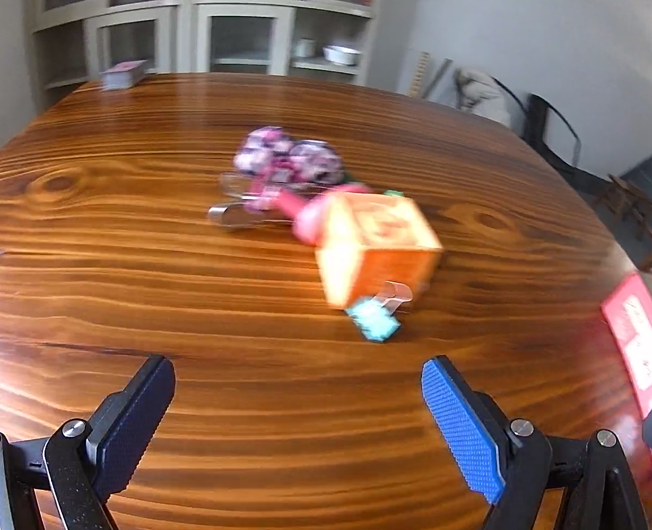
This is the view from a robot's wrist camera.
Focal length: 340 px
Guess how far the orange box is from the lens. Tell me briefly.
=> It's about 18.3 cm away.
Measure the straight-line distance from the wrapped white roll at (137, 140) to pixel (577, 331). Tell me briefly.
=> The camera can't see the wrapped white roll from here.
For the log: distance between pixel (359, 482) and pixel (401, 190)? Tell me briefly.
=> Roughly 27.6 cm.
